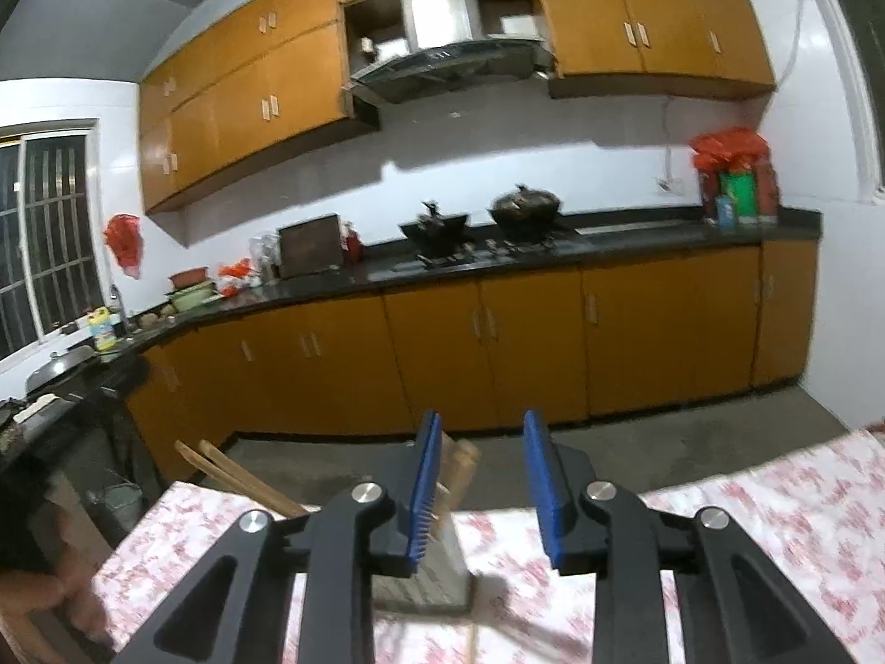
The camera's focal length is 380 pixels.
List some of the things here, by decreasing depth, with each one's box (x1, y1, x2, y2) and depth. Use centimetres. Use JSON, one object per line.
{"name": "red plastic bag", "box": [217, 258, 252, 297], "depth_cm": 196.0}
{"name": "red bottle", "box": [344, 222, 363, 263], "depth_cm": 190.4}
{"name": "black gas stove", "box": [416, 224, 584, 269], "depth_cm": 161.8}
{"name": "metal pot lid", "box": [492, 184, 561, 209], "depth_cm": 145.9}
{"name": "green canister", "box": [721, 171, 758, 224], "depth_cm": 145.2}
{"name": "red plastic bag", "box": [689, 127, 770, 170], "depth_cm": 140.9}
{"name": "red bottle", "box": [753, 156, 780, 224], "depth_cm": 140.1}
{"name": "wooden chopstick", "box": [199, 440, 309, 516], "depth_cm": 22.6}

